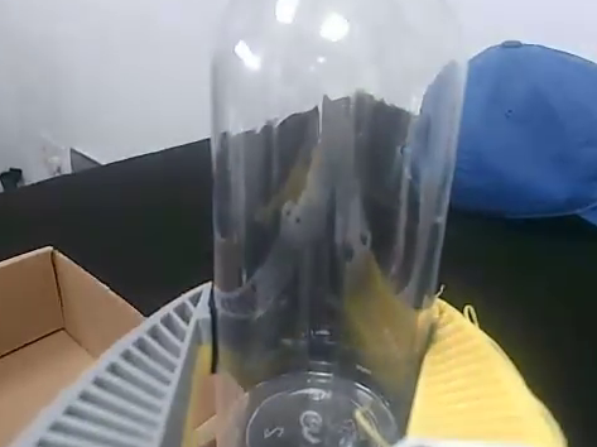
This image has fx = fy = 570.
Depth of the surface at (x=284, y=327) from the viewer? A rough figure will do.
4 inches, roughly.
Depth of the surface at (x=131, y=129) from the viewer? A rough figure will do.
43 inches, roughly.
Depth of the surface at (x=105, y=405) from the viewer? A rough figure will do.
4 inches, roughly.
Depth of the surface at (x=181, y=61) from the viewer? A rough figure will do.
37 inches, roughly.
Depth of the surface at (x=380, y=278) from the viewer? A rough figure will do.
4 inches, roughly.
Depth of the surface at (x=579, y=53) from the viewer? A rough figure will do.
23 inches, roughly.
